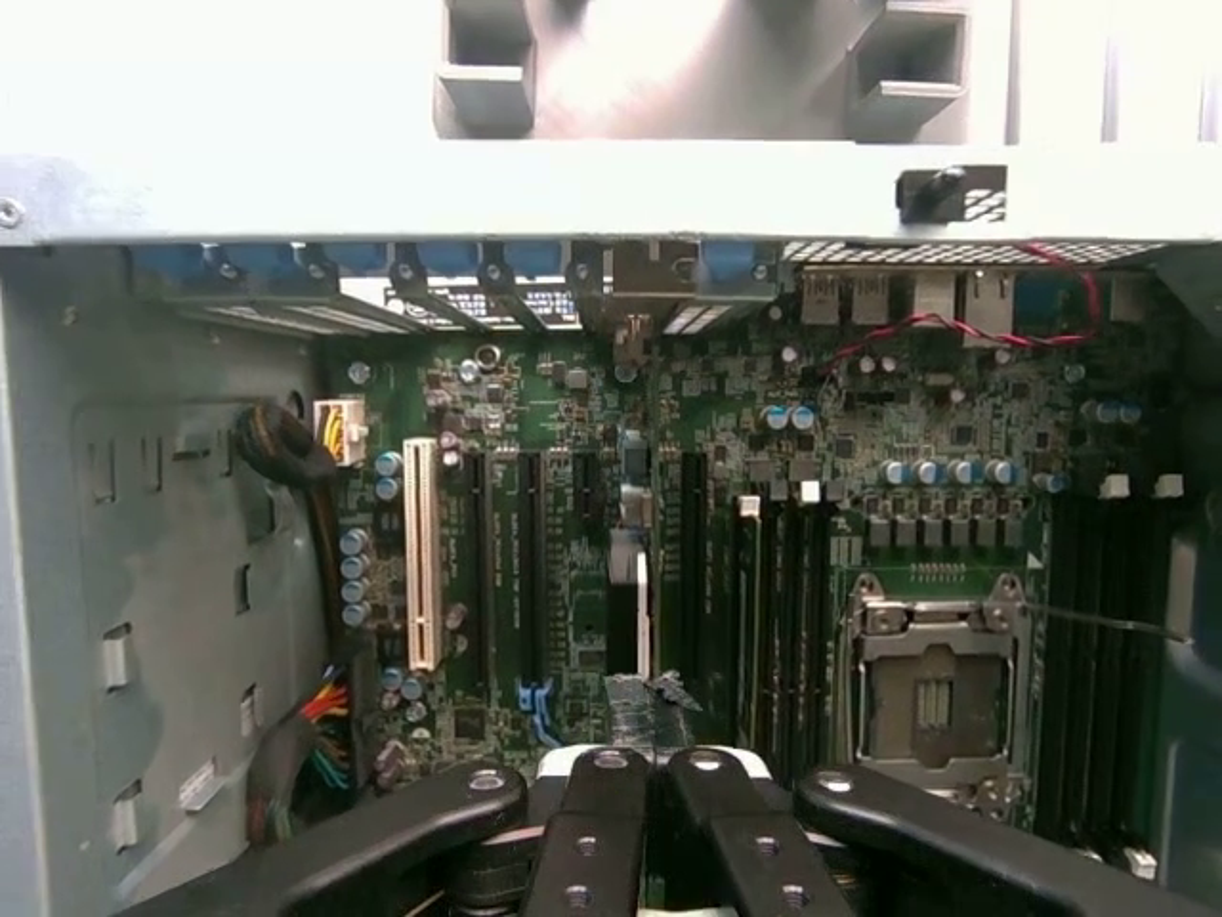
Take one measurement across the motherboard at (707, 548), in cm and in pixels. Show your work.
Physical size ~ 30.9 cm
Opposite edges: (340, 548), (1146, 548)
Size in the image = 1146 - 340 = 806 px
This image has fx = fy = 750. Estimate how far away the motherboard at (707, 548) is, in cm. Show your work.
Distance = focal length * physical size / size in the image = 750 * 30.9 / 806 = 28.8 cm
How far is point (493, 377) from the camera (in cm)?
28.4
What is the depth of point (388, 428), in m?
0.285
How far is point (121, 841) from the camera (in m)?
0.172
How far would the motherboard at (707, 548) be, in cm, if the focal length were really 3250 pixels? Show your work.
Distance = focal length * physical size / size in the image = 3250 * 30.9 / 806 = 124.6 cm
